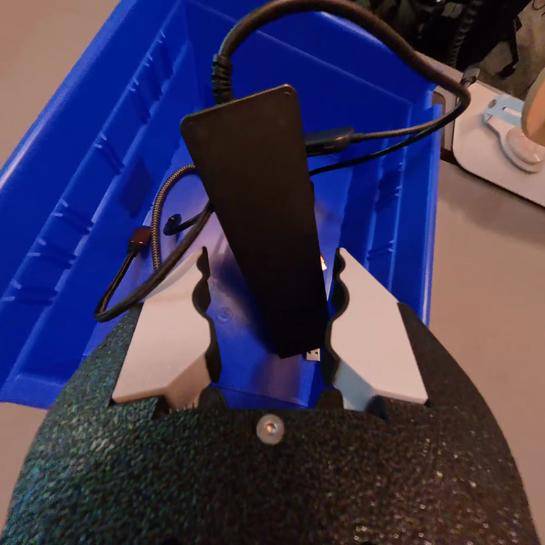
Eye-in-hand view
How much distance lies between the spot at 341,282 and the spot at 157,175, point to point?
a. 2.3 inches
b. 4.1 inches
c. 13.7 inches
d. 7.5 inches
d.
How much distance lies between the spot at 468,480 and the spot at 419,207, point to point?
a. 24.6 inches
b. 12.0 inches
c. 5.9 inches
c.
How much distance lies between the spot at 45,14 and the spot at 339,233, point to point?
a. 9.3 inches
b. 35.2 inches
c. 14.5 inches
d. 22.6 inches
c.
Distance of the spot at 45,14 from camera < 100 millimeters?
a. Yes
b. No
b.
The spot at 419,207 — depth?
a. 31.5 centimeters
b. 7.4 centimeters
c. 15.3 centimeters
c.
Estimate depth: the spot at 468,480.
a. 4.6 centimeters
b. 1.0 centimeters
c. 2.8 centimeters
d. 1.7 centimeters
a.
